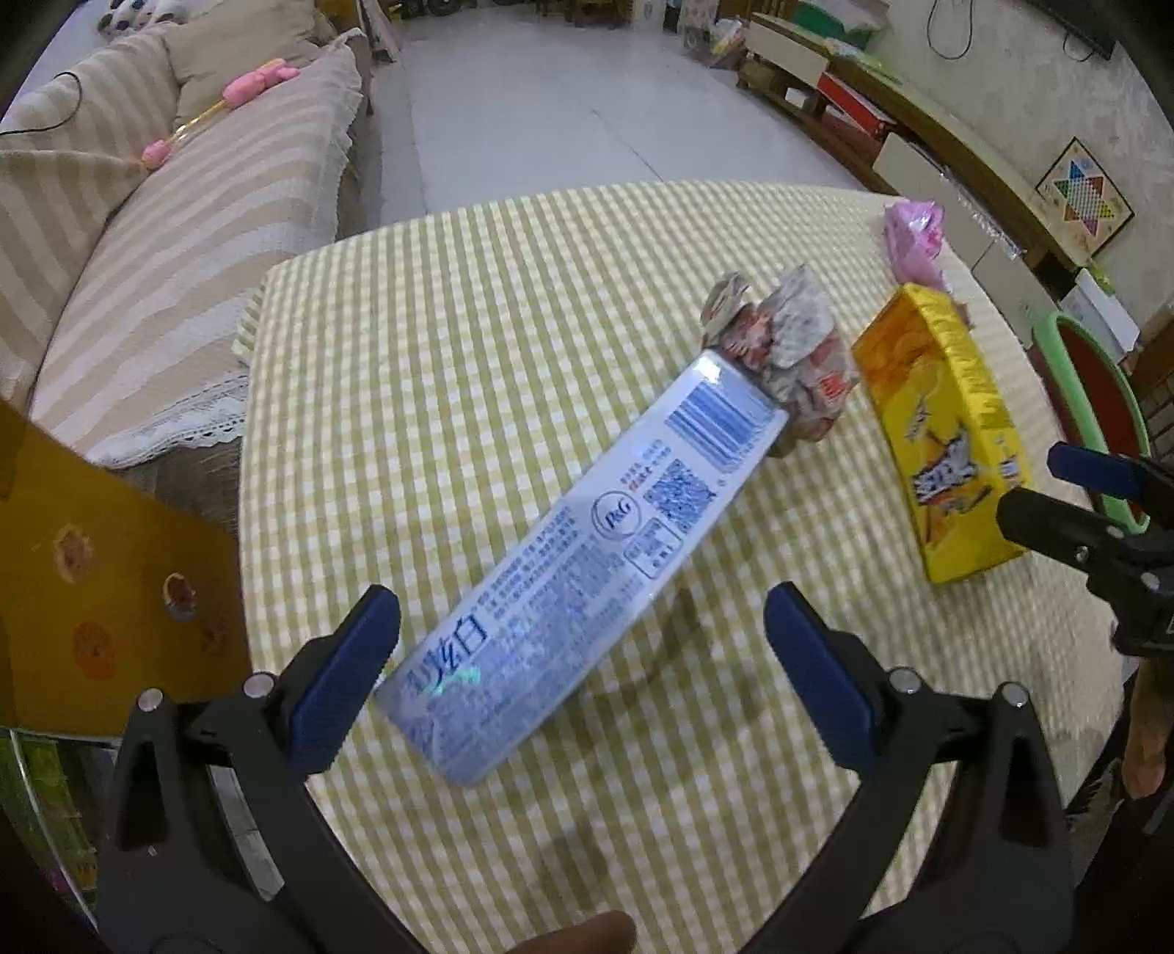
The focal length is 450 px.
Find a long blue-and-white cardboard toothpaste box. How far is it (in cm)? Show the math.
Pixel: (588, 580)
Edge pixels: (538, 522), (638, 618)
Size in the image = sqrt((638 - 538)^2 + (618 - 522)^2) = 139 px
Actual size ≈ 3.6 cm
Depth = focal length * actual size / size in the image = 450 * 3.6 / 139 = 11.7 cm
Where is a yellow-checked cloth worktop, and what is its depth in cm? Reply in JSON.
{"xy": [470, 353], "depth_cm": 19.9}
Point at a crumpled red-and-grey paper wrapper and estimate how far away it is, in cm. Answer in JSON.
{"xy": [789, 357], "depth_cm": 12.6}
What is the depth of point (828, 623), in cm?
15.6
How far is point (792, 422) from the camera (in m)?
0.151
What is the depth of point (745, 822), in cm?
12.3
